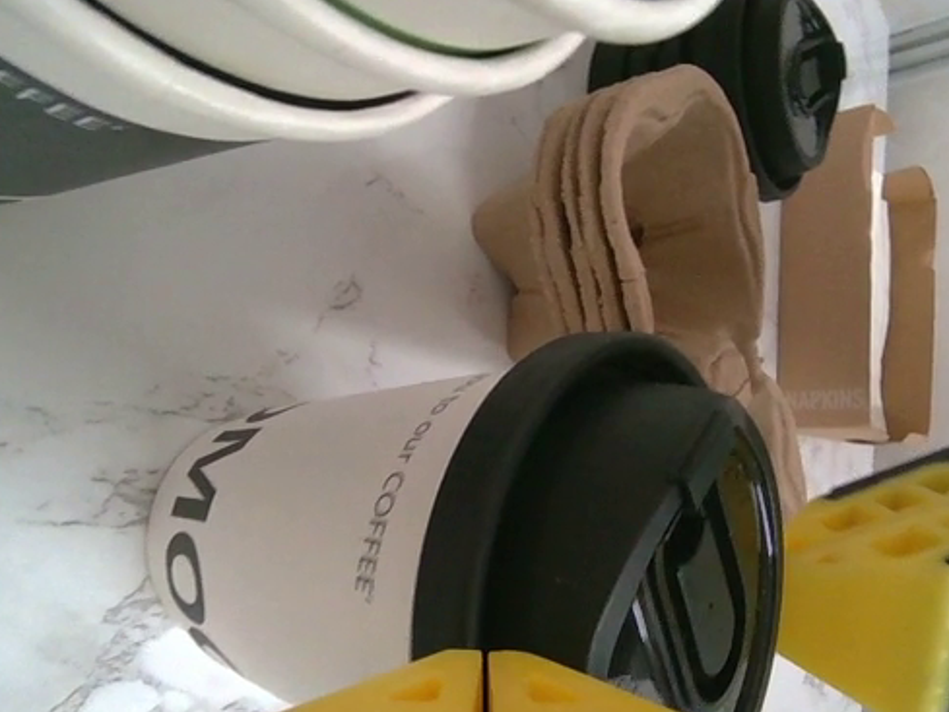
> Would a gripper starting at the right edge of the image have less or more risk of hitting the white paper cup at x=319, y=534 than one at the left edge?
less
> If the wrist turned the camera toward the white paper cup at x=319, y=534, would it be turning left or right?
left
